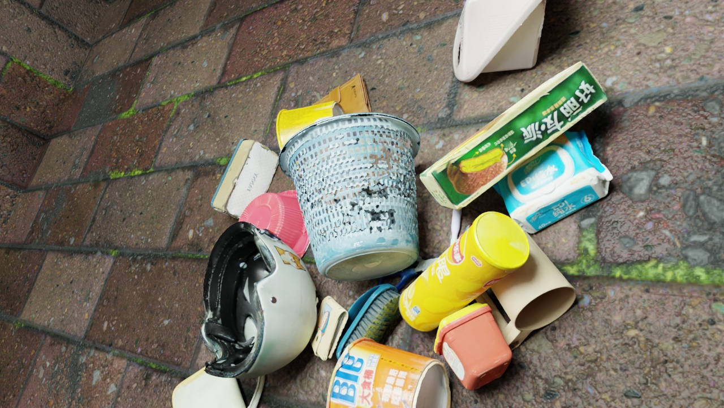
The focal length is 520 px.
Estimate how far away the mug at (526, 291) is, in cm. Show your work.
Edges: (496, 323), (560, 270)
True size across the line of sight ≈ 10.6 cm
Apparent size = √((560 − 496)² + (323 − 270)²) = 83 px
Distance = focal length × true size / apparent size = 520 × 10.6 / 83 = 66.4 cm
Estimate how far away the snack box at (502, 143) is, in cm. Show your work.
Edges: (433, 197), (595, 77)
True size across the line of sight ≈ 27.0 cm
Apparent size = √((595 − 433)² + (197 − 77)²) = 202 px
Distance = focal length × true size / apparent size = 520 × 27.0 / 202 = 69.5 cm
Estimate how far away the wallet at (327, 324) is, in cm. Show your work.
Edges: (337, 302), (316, 355)
True size across the line of sight ≈ 9.1 cm
Apparent size = √((337 − 316)² + (355 − 302)²) = 57 px
Distance = focal length × true size / apparent size = 520 × 9.1 / 57 = 83.0 cm
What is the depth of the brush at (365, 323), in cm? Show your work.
Edges: (393, 285), (337, 359)
True size across the line of sight ≈ 14.1 cm
Apparent size = √((393 − 337)² + (359 − 285)²) = 93 px
Distance = focal length × true size / apparent size = 520 × 14.1 / 93 = 78.8 cm
